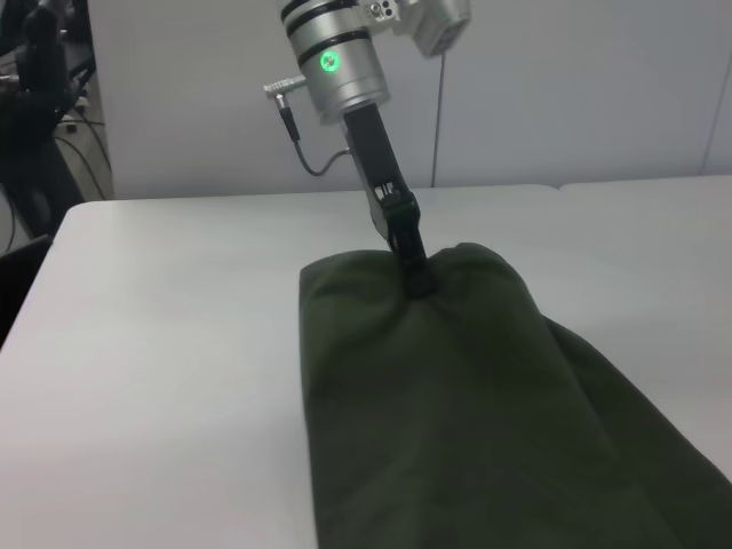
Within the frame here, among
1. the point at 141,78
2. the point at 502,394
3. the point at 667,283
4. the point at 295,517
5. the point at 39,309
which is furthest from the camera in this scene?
the point at 141,78

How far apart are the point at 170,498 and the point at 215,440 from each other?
5.2 centimetres

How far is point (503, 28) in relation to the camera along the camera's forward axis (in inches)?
33.24

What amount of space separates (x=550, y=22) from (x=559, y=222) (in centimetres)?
25.1

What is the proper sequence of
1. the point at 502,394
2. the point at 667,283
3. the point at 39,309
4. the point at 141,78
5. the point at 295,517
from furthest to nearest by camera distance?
the point at 141,78 → the point at 667,283 → the point at 39,309 → the point at 502,394 → the point at 295,517

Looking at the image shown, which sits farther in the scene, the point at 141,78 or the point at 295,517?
the point at 141,78

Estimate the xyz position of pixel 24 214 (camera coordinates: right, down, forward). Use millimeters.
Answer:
(-753, -134, 1516)

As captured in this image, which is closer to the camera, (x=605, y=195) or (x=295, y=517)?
(x=295, y=517)

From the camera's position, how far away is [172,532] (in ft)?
1.256

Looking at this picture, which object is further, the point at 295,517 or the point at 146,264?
the point at 146,264

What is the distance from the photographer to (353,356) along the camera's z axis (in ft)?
1.718

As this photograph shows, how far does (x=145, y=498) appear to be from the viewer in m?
0.405

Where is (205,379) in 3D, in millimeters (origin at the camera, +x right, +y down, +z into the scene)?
(-123, 76, 511)

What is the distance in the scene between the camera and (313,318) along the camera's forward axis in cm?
56.0

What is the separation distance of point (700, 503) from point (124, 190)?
2.327 feet

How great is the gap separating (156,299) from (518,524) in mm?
372

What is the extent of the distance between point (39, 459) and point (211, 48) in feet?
1.714

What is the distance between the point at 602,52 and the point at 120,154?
607mm

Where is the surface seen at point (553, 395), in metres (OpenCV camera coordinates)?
(0.128, 0.085, 0.495)

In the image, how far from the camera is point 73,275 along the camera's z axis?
2.136 feet

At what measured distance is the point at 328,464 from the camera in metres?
0.423

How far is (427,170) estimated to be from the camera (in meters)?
0.915

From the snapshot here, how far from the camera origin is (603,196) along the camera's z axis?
88.8cm
